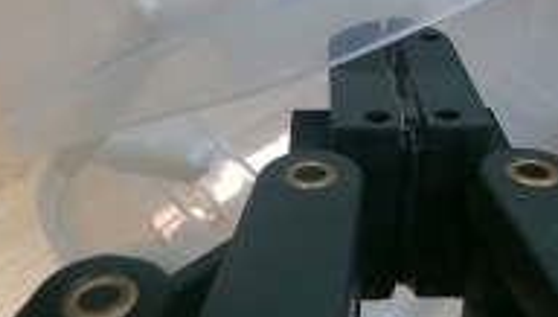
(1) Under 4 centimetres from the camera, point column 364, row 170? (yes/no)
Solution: no
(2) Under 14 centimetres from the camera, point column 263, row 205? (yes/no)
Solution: yes
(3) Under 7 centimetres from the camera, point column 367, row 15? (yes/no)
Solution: no
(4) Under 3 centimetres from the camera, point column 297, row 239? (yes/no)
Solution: no
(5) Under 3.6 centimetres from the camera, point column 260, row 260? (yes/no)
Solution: no
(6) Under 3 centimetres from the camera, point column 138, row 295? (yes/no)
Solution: no
